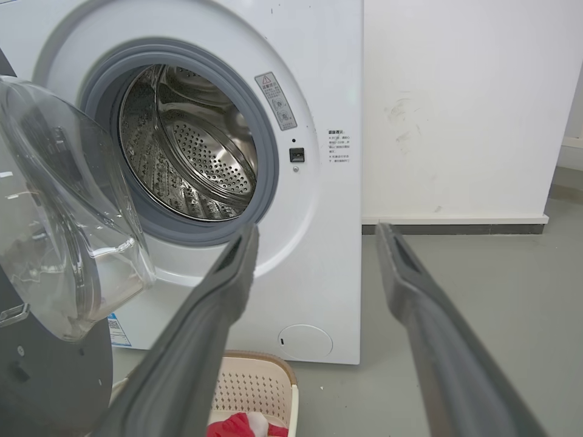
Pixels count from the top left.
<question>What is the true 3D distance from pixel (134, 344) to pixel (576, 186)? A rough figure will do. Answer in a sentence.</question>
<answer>My estimate is 1770 millimeters.</answer>
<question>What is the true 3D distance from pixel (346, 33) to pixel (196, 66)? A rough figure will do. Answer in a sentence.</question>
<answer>My estimate is 210 millimeters.</answer>
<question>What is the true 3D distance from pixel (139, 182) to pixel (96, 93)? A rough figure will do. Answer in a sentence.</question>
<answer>My estimate is 188 millimeters.</answer>
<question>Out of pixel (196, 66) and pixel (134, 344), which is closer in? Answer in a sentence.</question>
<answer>It looks like pixel (196, 66) is nearer.</answer>
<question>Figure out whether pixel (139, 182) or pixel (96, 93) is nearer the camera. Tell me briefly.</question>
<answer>Pixel (96, 93), I think.</answer>
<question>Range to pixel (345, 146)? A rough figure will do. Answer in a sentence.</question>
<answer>The camera is 419 millimeters from pixel (345, 146).</answer>
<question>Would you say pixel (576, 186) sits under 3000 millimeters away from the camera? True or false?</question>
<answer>true</answer>
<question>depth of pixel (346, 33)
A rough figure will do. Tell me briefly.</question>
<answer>Roughly 357 millimeters from the viewpoint.</answer>
